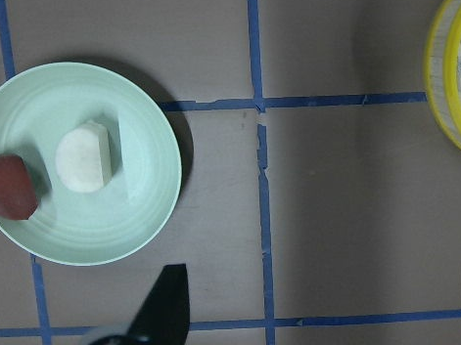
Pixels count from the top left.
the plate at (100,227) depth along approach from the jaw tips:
29.5 centimeters
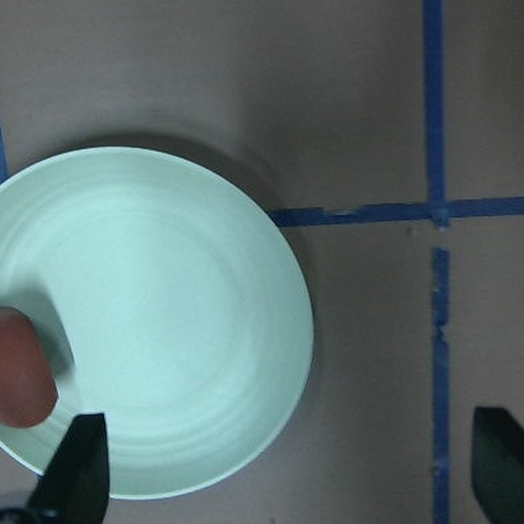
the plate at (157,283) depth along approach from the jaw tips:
18.7 centimeters
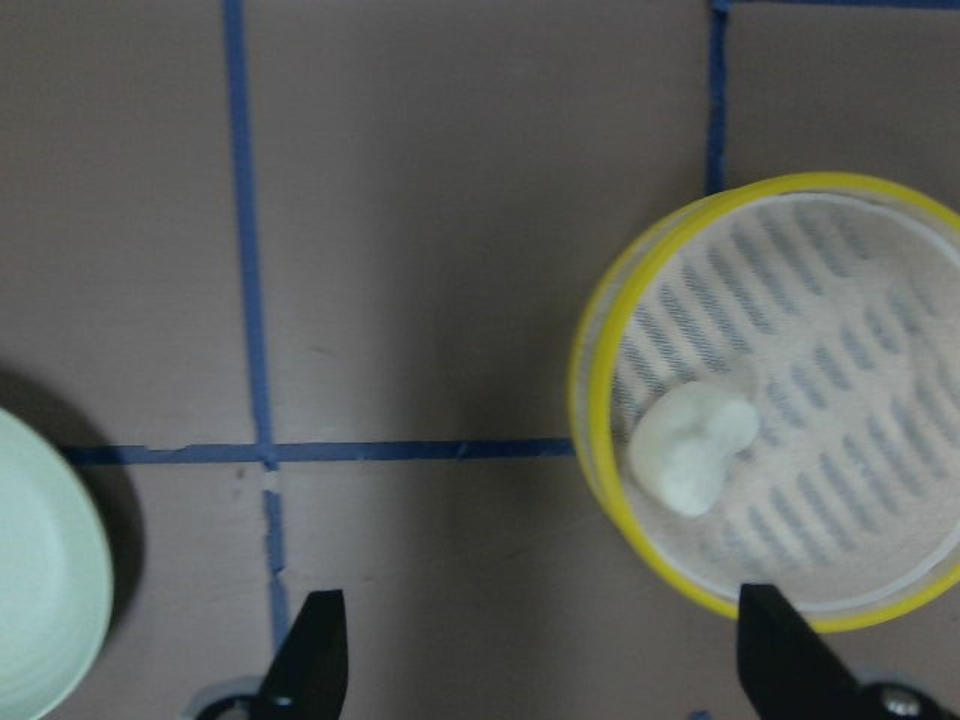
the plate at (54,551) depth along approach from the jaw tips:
20.6 centimeters
